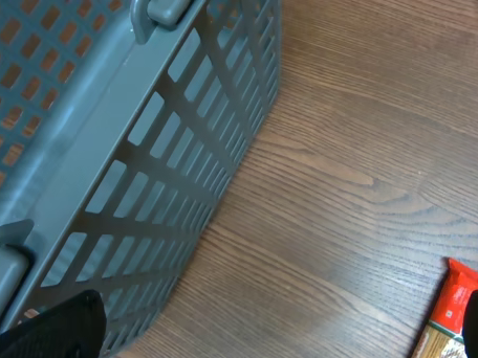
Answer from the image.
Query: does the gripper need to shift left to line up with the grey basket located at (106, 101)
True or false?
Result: True.
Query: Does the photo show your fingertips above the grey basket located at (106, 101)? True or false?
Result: False.
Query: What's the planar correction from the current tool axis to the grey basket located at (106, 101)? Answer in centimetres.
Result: Left: 7.0 cm, up: 4.4 cm.
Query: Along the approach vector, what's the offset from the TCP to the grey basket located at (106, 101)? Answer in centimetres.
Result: ~6.9 cm.
